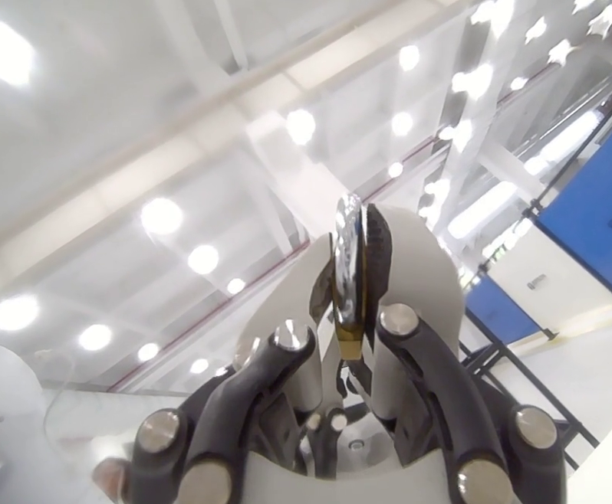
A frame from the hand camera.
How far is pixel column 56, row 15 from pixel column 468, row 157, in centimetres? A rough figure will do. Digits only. 589
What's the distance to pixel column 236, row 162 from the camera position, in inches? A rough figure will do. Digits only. 184
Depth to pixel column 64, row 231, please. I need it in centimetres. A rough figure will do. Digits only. 394
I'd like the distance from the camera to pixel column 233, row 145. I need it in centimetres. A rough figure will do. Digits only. 427
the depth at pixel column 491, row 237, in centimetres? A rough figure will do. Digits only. 641
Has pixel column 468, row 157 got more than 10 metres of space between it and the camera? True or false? False.
